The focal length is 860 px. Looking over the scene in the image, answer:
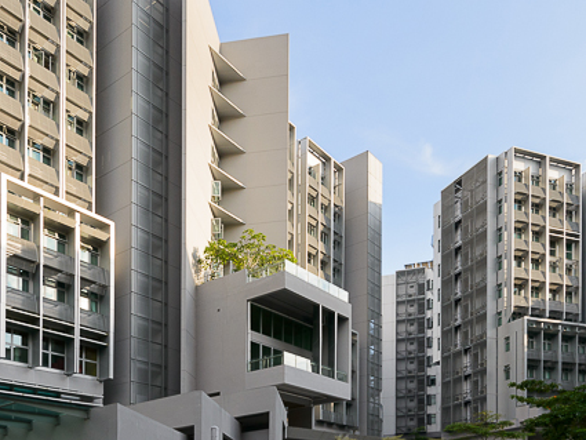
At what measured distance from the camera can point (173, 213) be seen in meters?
61.9

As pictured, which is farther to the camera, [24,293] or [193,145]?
[193,145]

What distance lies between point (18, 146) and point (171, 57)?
14.4m

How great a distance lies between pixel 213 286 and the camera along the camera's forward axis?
5971cm

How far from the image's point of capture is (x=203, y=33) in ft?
219

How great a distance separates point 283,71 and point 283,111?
11.6 ft

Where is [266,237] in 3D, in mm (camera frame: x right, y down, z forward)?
(-2118, 1435, 68641)

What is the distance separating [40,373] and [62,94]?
19300 millimetres

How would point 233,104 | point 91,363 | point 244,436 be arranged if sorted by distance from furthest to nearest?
point 233,104 → point 91,363 → point 244,436

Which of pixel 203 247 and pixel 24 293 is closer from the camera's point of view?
pixel 24 293

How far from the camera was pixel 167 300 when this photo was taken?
60.3 m

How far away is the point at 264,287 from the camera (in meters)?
55.6

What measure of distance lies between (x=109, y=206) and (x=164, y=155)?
5.54 metres

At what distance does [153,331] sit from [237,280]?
23.1 ft

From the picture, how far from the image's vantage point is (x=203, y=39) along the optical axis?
66.4m

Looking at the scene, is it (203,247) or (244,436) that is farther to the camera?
(203,247)

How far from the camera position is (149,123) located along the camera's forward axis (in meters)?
61.3

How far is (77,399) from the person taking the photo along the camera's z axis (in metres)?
54.9

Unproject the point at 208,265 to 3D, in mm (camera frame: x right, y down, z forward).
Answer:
(-5983, 3227, 60781)

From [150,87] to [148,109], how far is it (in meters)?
1.77

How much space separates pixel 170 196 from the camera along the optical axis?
62235mm

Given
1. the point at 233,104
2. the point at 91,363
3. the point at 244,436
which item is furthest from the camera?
the point at 233,104

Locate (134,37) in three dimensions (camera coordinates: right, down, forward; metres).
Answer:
(-11.31, -12.95, 61.13)
